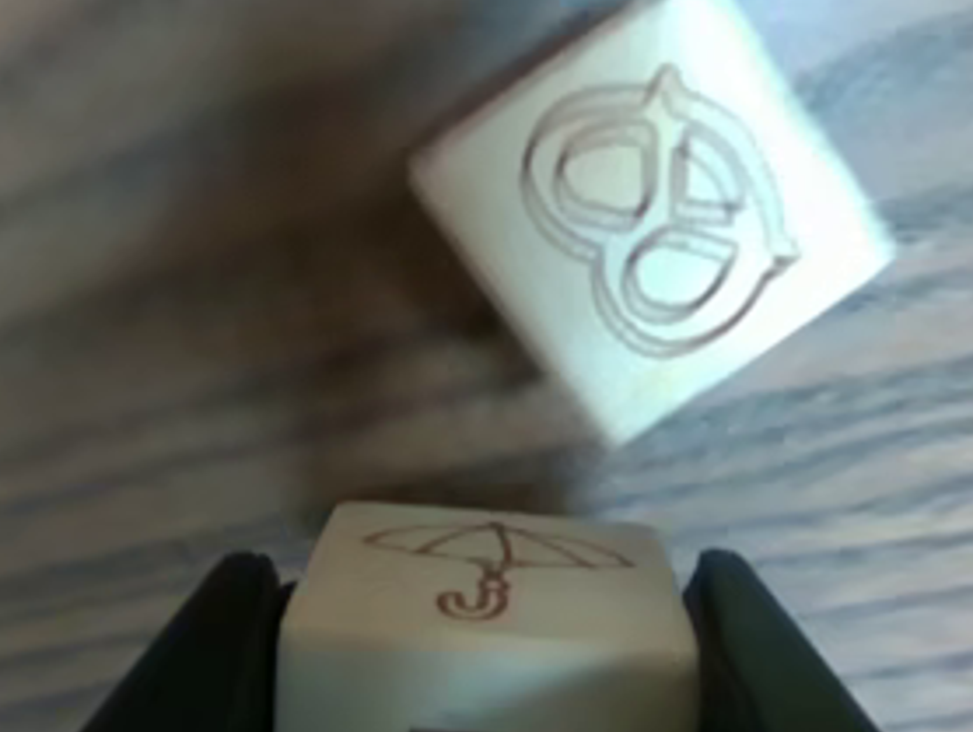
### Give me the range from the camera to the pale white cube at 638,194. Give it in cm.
roughly 9.4 cm

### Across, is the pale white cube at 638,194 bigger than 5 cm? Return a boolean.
false

